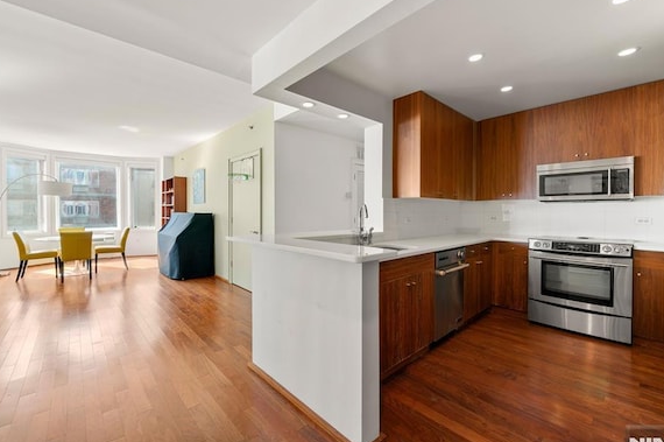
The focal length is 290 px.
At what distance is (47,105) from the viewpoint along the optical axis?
391cm

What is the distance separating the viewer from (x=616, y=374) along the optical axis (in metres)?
2.28

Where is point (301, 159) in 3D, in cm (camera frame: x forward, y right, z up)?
(420, -45, 90)

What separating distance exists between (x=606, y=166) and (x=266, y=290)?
3631 millimetres

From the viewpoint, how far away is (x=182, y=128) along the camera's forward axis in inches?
201

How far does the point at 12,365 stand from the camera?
7.66 ft

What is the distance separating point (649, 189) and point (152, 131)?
6.96 m

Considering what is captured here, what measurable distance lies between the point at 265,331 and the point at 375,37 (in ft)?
7.50

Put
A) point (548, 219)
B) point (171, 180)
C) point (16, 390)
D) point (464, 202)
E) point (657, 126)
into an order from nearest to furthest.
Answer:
point (16, 390), point (657, 126), point (548, 219), point (464, 202), point (171, 180)

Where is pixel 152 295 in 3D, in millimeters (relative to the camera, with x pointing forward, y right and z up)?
(4281, -2635, -1084)

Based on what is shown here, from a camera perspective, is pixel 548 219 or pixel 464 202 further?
pixel 464 202

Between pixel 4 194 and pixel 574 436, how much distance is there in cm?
932

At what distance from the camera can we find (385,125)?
314cm

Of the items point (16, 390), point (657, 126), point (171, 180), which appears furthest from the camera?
point (171, 180)

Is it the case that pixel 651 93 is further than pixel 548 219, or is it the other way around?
pixel 548 219

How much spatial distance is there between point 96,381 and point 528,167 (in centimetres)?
478

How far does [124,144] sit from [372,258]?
6.99m

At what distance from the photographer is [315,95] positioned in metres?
2.45

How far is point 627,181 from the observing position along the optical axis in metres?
2.98

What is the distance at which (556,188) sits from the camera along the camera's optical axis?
3433mm

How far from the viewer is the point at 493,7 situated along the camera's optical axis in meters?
1.72

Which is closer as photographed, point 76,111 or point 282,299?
point 282,299

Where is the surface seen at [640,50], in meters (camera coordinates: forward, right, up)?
(2.27, 2.38, 1.32)
